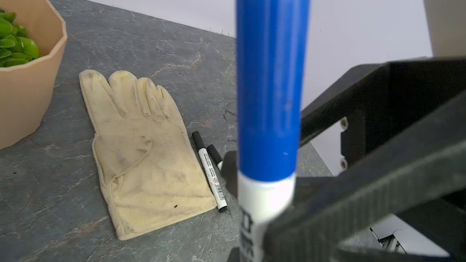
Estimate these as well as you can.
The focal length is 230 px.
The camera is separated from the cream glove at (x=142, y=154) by 12 inches.
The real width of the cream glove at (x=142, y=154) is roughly 5 inches.
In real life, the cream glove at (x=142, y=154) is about 10 inches long.
